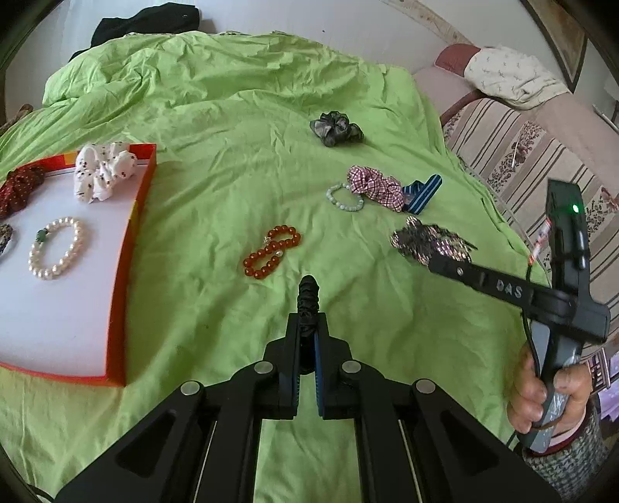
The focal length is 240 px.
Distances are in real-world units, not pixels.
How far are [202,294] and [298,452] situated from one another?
12.7cm

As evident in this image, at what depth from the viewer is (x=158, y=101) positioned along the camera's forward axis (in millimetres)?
341

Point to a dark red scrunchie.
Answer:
(19, 190)

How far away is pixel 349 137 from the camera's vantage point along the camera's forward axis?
410 mm

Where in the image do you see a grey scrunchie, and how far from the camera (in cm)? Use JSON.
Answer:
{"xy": [336, 128], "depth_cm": 39.3}

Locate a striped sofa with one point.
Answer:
[522, 155]

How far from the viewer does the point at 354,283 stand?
21.7 cm

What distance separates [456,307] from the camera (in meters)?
0.234

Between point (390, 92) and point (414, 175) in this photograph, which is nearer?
point (414, 175)

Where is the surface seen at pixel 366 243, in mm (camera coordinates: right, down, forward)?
(66, -17, 259)

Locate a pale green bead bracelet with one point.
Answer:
[345,197]

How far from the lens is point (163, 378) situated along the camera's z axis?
111 mm

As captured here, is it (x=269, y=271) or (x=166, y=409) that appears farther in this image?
(x=269, y=271)

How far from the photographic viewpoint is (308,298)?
0.439 feet

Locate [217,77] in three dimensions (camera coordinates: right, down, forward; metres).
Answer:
(-0.184, -0.371, 0.356)

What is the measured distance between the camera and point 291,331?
4.08 inches

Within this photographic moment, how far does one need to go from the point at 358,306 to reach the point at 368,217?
138 mm

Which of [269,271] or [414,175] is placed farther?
[414,175]

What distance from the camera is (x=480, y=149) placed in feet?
1.576

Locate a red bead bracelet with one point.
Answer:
[273,252]

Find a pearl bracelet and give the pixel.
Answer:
(56, 248)

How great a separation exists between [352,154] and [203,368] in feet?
1.338

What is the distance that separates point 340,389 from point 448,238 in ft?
0.635
